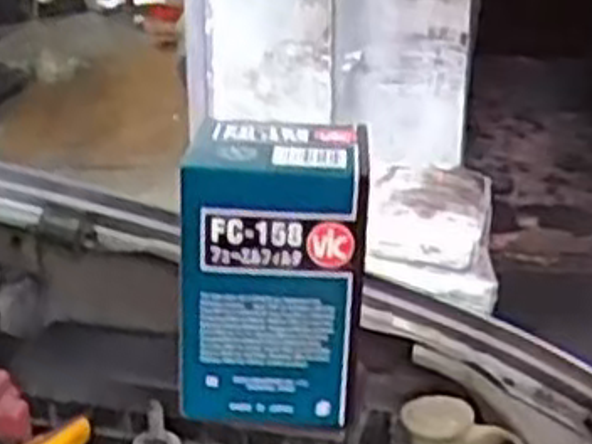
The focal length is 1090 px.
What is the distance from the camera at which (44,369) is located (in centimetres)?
68.0

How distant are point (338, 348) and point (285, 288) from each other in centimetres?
4.8

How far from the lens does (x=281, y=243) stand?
587 mm

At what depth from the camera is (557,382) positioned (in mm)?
713

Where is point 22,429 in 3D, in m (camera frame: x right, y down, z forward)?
(-0.150, 0.114, 0.594)

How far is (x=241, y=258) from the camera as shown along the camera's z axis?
59.1cm

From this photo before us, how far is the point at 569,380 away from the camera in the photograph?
2.342 feet

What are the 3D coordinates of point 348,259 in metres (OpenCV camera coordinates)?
(0.028, 0.021, 0.589)

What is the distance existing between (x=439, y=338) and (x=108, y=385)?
8.52 inches

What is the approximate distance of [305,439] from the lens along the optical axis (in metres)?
0.637

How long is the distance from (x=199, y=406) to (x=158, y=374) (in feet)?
0.229

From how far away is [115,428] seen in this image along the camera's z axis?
26.13 inches

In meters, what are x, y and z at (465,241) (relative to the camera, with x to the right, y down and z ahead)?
(0.451, 0.053, 2.937)

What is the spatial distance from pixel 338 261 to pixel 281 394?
89 mm

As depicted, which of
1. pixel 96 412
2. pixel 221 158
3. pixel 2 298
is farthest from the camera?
pixel 2 298

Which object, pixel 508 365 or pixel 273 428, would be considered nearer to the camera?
pixel 273 428

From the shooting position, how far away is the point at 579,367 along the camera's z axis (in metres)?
0.709

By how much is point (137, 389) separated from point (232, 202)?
0.155 metres

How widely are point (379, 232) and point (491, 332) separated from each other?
2167mm

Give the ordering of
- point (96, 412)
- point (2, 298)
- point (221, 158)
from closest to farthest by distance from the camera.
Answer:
point (221, 158) → point (96, 412) → point (2, 298)

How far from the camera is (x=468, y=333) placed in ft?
2.361

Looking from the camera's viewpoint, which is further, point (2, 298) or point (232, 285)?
point (2, 298)
